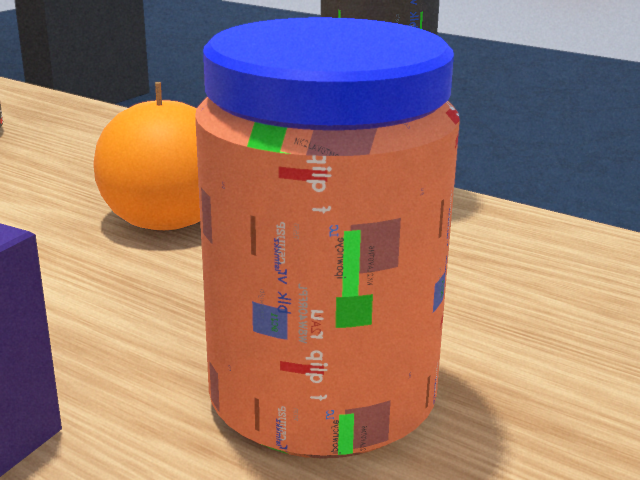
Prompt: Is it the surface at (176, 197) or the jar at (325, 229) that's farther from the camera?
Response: the surface at (176, 197)

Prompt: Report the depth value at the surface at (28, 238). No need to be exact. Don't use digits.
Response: ten inches

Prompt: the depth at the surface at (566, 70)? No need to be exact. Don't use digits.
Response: one hundred seventy-two inches

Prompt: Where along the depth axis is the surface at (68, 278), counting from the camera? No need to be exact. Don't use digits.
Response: fifteen inches

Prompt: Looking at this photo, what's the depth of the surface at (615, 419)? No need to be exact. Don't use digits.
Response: eleven inches

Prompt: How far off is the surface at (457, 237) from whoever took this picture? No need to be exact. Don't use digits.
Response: sixteen inches

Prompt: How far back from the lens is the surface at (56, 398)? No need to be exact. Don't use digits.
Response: eleven inches

